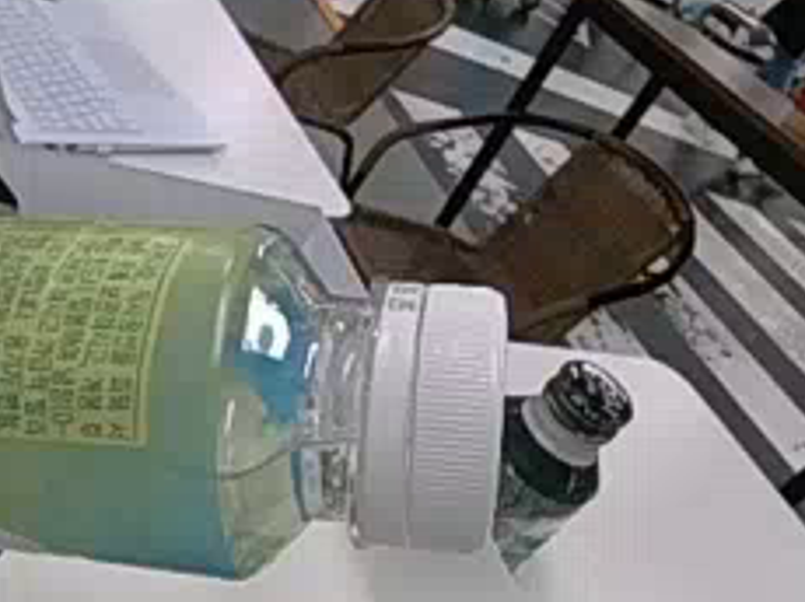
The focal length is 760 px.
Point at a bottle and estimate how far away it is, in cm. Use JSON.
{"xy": [26, 397], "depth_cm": 10.7}
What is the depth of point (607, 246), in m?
1.411
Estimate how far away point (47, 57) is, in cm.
82.3
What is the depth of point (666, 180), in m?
1.407
